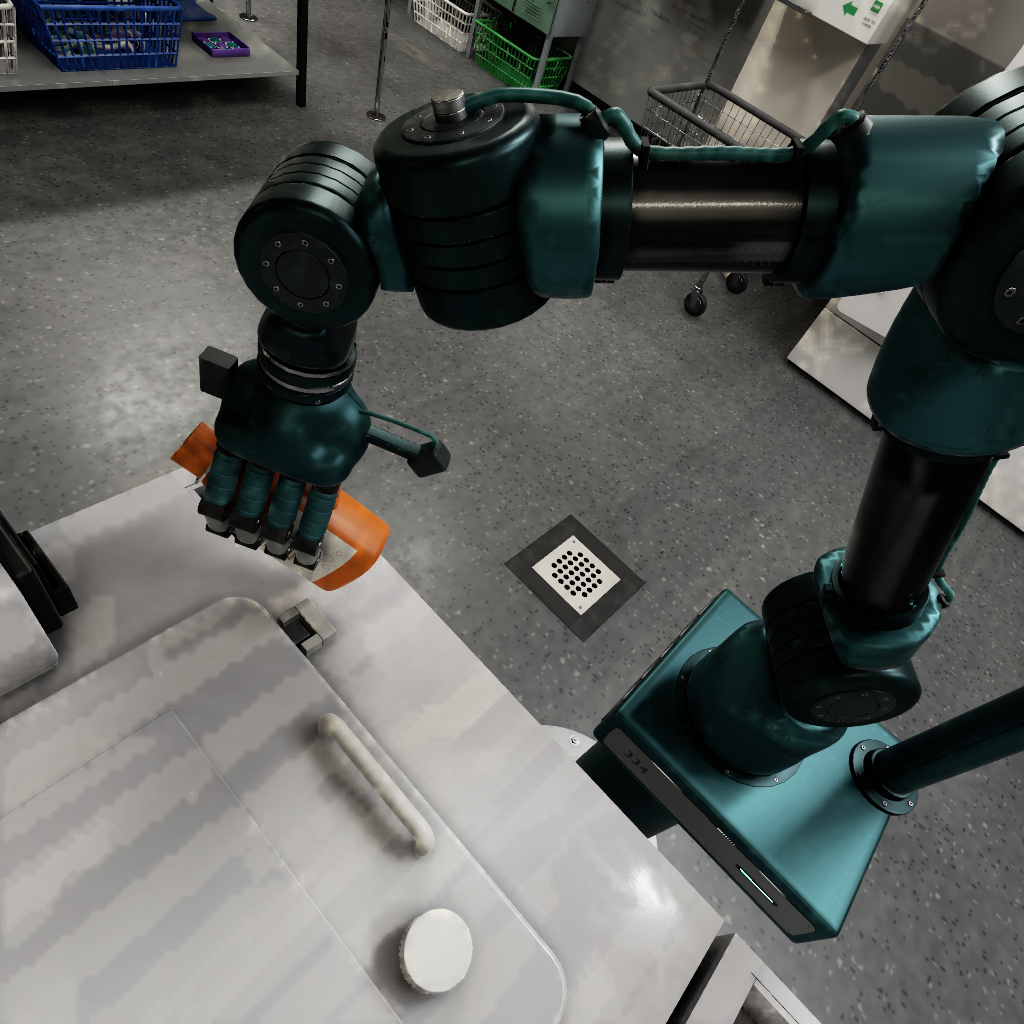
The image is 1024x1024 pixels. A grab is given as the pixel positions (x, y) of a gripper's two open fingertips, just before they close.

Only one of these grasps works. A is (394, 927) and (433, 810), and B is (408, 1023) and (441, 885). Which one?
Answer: B

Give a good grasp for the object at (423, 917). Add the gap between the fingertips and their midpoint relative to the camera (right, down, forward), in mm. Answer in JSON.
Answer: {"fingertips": [[416, 899], [450, 1008]], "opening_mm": 69, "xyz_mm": [-56, 309, 455]}

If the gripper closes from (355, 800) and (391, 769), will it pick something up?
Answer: Yes

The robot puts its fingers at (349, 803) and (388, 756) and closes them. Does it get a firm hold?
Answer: Yes

